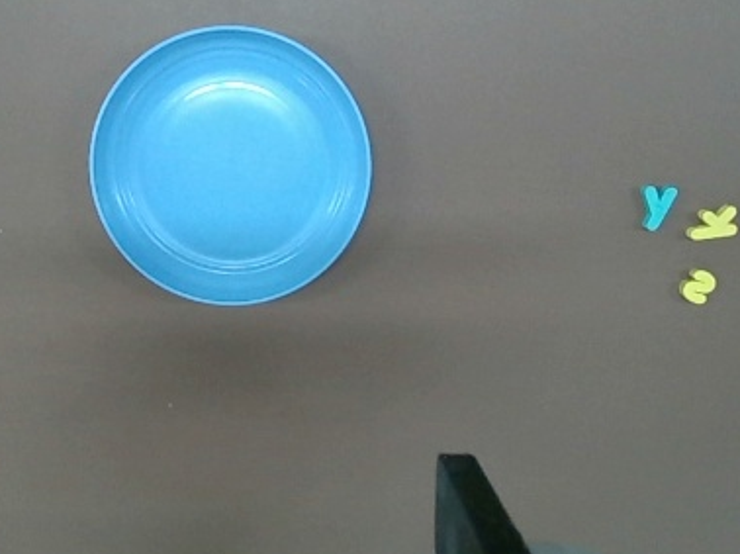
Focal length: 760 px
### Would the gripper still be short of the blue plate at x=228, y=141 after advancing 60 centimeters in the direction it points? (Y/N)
N

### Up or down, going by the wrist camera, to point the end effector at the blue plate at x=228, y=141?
In my own camera frame, to point at the blue plate at x=228, y=141 I have to go up.

